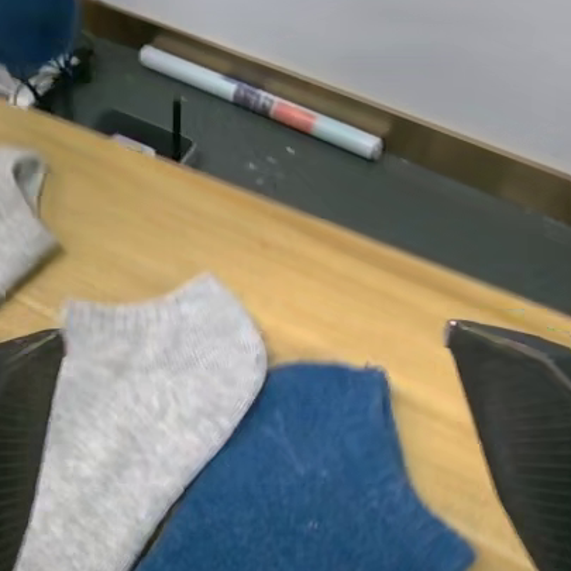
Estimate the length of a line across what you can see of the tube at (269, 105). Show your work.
True size ≈ 58.4 cm
Edge pixels: (140, 51), (381, 152)
Apparent size = √((381 − 140)² + (152 − 51)²) = 261 px
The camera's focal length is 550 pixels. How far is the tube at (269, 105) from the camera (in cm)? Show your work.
Depth = focal length × true size / apparent size = 550 × 58.4 / 261 = 123.1 cm
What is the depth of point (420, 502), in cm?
18.4
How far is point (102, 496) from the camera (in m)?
0.191
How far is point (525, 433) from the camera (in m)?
0.079
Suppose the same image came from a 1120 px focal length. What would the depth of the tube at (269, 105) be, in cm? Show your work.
Depth = focal length × true size / apparent size = 1120 × 58.4 / 261 = 250.6 cm
